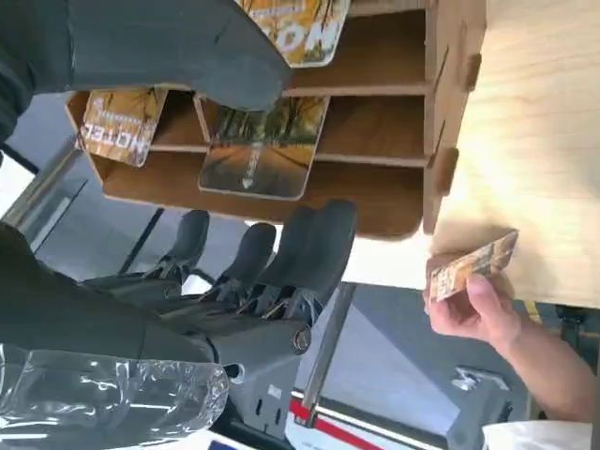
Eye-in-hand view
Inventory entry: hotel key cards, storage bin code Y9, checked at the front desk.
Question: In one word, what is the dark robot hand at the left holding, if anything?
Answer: Nothing

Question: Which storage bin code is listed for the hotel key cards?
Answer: The hotel key cards are listed under storage bin code Y9.

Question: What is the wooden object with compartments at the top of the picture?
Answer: A wooden rack

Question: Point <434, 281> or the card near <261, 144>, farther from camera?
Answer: point <434, 281>

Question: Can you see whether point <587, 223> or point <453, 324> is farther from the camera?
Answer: point <453, 324>

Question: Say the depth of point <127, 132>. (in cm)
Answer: 21.3 cm

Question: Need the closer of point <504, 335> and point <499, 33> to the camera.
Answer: point <499, 33>

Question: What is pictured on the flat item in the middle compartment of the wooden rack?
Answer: It shows a road lined with autumn trees.

